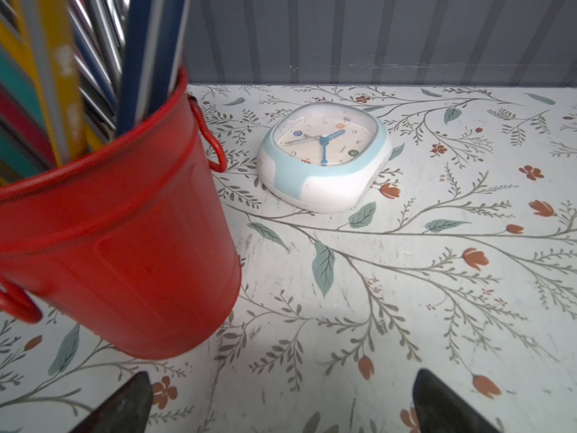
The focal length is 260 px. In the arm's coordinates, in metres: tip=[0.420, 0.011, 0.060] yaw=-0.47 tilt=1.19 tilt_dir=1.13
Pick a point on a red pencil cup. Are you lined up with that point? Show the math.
Red pencil cup: at (107, 233)
Going straight down, the gripper lands at: (286, 413)
Error right in the image ≈ -0.049 m
Error up in the image ≈ 0.031 m
Image right, in the arm's axes = (cos(yaw), sin(yaw)) = (cos(-0.47), sin(-0.47)) = (0.892, -0.453)
Image up, in the arm's axes = (-sin(yaw), cos(yaw)) = (0.453, 0.892)
Move = error right × image right + error up × image up = -0.049 × (0.892, -0.453) + 0.031 × (0.453, 0.892) = (-0.030, 0.050) m
New position = tip + move = (0.420, 0.011) + (-0.030, 0.050) = (0.390, 0.061) m
Length of the move = √((-0.030)² + 0.050²) = 0.058 m
Lined up (within 0.02 m)? 0.058 ≥ 0.02, so no
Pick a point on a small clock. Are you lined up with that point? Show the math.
Small clock: at (323, 153)
Going straight down, the gripper lands at: (286, 413)
Error right in the image ≈ 0.034 m
Error up in the image ≈ 0.146 m
Image right, in the arm's axes = (cos(yaw), sin(yaw)) = (cos(-0.47), sin(-0.47)) = (0.892, -0.453)
Image up, in the arm's axes = (-sin(yaw), cos(yaw)) = (0.453, 0.892)
Move = error right × image right + error up × image up = 0.034 × (0.892, -0.453) + 0.146 × (0.453, 0.892) = (0.096, 0.115) m
New position = tip + move = (0.420, 0.011) + (0.096, 0.115) = (0.516, 0.126) m
Length of the move = √(0.096² + 0.115²) = 0.150 m
Lined up (within 0.02 m)? 0.150 ≥ 0.02, so no
